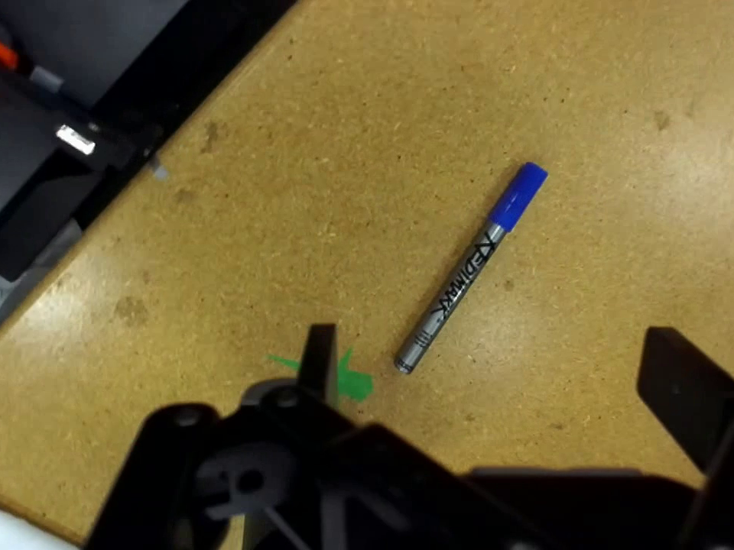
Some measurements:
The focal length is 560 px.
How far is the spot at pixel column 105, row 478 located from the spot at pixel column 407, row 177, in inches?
11.6 inches.
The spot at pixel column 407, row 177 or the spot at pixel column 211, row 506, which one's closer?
The spot at pixel column 211, row 506.
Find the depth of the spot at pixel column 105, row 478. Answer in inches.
15.6 inches.
